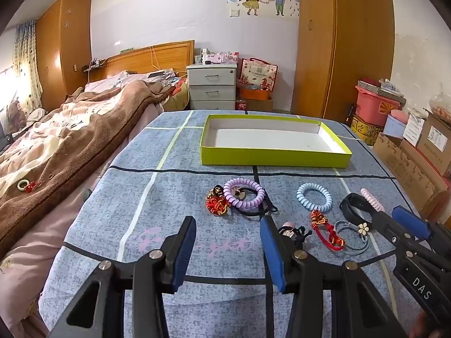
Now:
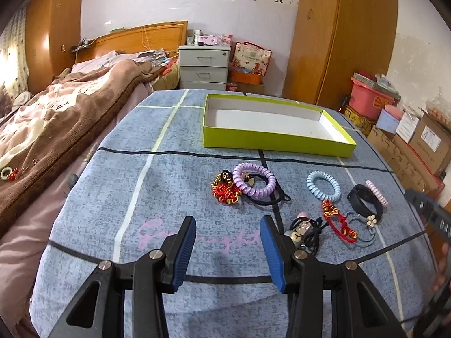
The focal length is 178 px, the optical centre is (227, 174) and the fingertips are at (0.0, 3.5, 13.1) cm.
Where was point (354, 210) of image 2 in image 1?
[345, 219]
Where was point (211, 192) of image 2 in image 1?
[204, 204]
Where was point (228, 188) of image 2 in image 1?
[219, 201]
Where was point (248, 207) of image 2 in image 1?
[237, 218]
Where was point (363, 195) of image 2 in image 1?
[356, 204]
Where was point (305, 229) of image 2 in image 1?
[289, 238]
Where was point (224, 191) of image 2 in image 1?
[214, 203]
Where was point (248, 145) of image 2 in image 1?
[243, 161]
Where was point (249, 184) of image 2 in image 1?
[238, 197]
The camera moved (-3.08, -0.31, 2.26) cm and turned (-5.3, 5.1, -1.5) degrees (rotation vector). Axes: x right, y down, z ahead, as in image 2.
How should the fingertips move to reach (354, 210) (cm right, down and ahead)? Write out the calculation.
Match in image 1: (345, 219)
Lens distortion: too large to triangulate
Depth ≈ 19.4 cm
Right of the camera ≈ 17.4 cm
Down from the camera ≈ 4.9 cm
From the fingertips = (right, down, depth) - fingertips = (17.4, 4.9, 19.4) - (0.0, 3.5, 13.1) = (17.4, 1.4, 6.3) cm
Between the fingers? no
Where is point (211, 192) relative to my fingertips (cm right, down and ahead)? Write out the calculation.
Match in image 1: (204, 204)
Lens distortion: small
Corrected for the turn = (204, 204) rotated by (5.3, -5.1, 1.5) degrees = (187, 187)
Parallax in x = 187 - 211 = -24 px
Pixels from centre = 187 - 227 = -40 px
Depth = (focal length · move right - pixels from centre · move ahead) / parallax = (178 · (-3.08) - (-40) · 2.26) / (-24) = (-548.24 - (-90.4)) / (-24) = -457.84 / (-24) = 19.1 cm
Right of the camera = (x - centre x) · depth / focal length = (211 - 227) · 19.1 / 178 = -1.7 cm
Down from the camera = (y - centre y) · depth / focal length = (192 - 174) · 19.1 / 178 = 1.9 cm
From the fingertips = (right, down, depth) - fingertips = (-1.7, 1.9, 19.1) - (0.0, 3.5, 13.1) = (-1.7, -1.6, 6.0) cm
Between the fingers? no
